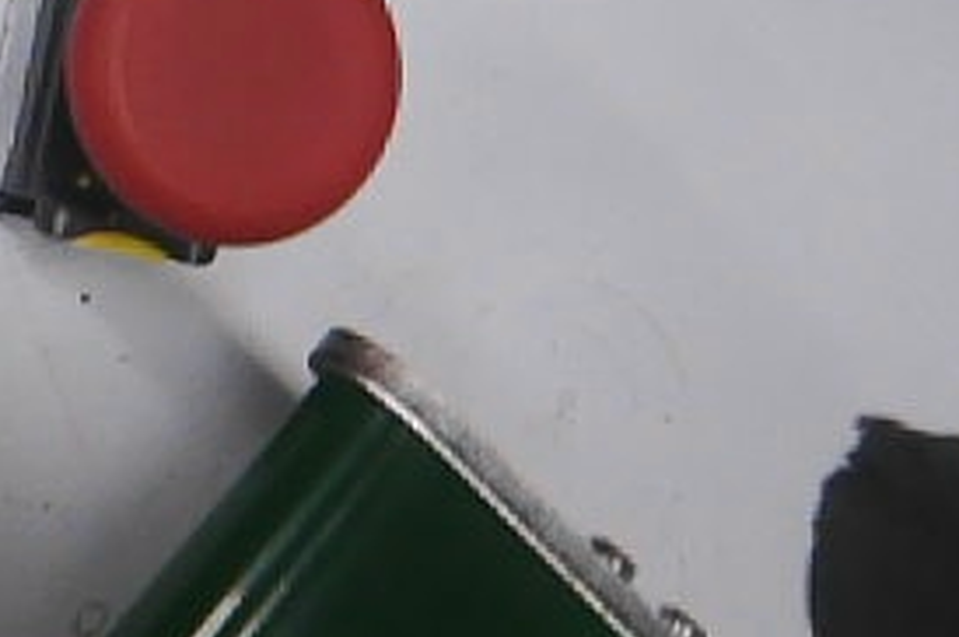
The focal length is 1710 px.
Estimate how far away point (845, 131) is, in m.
0.31
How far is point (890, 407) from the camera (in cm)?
30.8
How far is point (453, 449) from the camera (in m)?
0.20
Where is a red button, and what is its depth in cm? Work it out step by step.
Pixel: (232, 54)
Edges: (68, 71), (397, 71)
Span in the image = 397 - 68 = 329 px
Actual span ~ 3.7 cm
Depth = focal length * actual span / span in the image = 1710 * 3.7 / 329 = 19.2 cm
